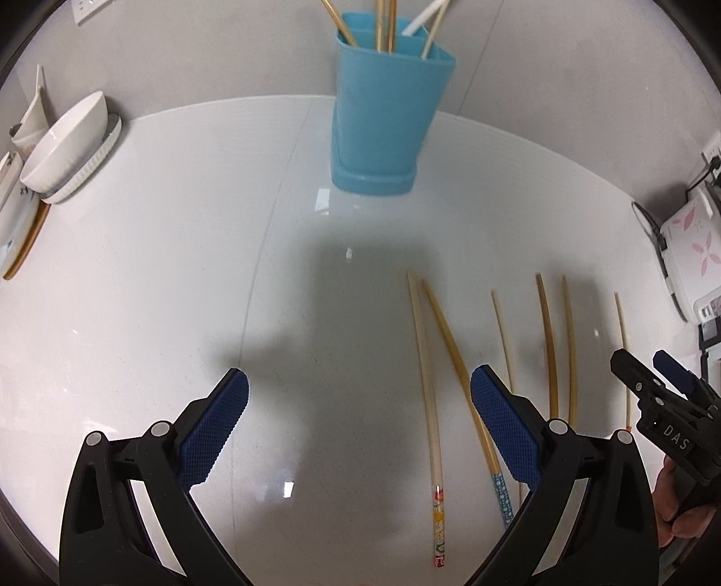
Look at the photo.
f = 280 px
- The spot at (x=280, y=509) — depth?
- Somewhere near 14.0 centimetres.
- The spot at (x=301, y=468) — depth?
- Somewhere near 15.3 centimetres.
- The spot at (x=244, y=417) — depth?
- Somewhere near 16.0 centimetres.
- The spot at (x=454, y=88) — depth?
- Somewhere near 26.0 centimetres.
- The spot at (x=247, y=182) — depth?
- Somewhere near 22.6 centimetres.
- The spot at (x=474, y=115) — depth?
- Somewhere near 29.3 centimetres.
